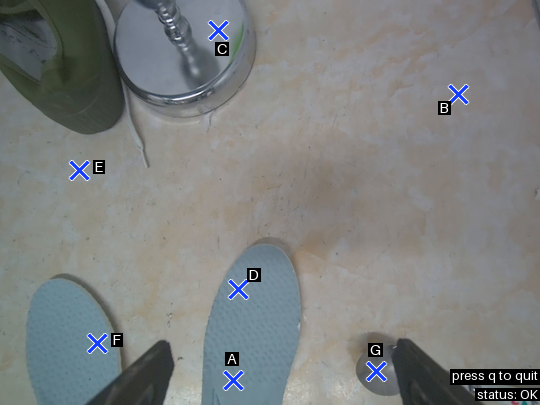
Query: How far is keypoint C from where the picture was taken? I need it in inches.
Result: 9.0 inches
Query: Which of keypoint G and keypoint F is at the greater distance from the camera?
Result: keypoint F
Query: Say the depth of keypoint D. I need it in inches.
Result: 8.1 inches
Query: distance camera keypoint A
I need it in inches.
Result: 7.7 inches
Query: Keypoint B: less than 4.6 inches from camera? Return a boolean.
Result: false
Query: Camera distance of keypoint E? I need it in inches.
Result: 10.0 inches
